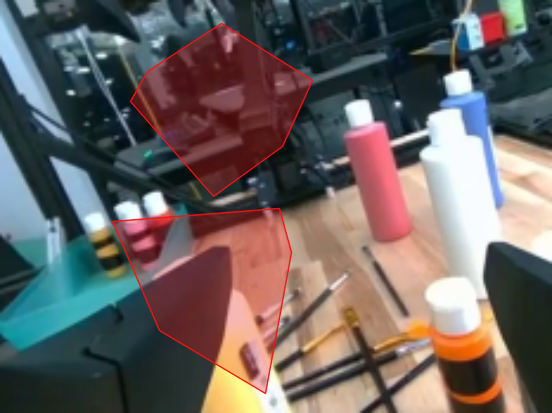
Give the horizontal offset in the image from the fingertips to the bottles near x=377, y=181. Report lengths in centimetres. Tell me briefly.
Approximately 4.9 cm to the right.
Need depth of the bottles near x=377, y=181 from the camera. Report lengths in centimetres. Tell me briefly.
Somewhere near 52.8 cm.
